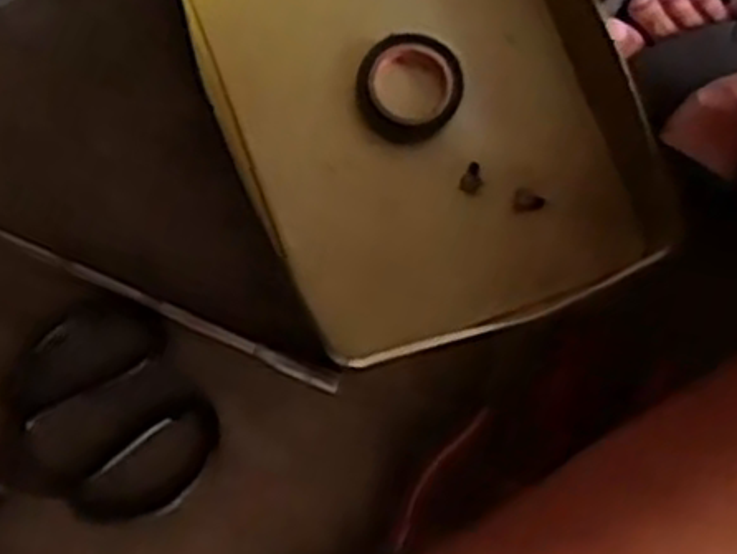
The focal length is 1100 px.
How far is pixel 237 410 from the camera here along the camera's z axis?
0.629m

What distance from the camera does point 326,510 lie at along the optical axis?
0.618 m

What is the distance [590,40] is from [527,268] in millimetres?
137

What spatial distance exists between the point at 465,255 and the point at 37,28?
0.978 ft

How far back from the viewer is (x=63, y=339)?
630mm

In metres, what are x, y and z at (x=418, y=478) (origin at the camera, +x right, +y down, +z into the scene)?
(0.027, 0.112, 0.629)

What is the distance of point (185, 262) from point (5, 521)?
178mm

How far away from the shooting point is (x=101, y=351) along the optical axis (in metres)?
0.632

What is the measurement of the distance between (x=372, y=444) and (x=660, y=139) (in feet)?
0.779

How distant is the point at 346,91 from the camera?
26.42 inches

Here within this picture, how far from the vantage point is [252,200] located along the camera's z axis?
0.661m

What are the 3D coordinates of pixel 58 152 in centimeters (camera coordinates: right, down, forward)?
(-18.7, -7.5, 65.1)

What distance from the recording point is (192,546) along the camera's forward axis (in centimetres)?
61.8

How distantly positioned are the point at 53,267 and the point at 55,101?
4.06 inches

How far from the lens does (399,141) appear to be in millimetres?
666

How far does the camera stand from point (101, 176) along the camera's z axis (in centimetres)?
65.2

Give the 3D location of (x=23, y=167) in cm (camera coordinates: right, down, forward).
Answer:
(-20.7, -6.5, 64.7)

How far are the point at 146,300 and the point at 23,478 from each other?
0.396ft
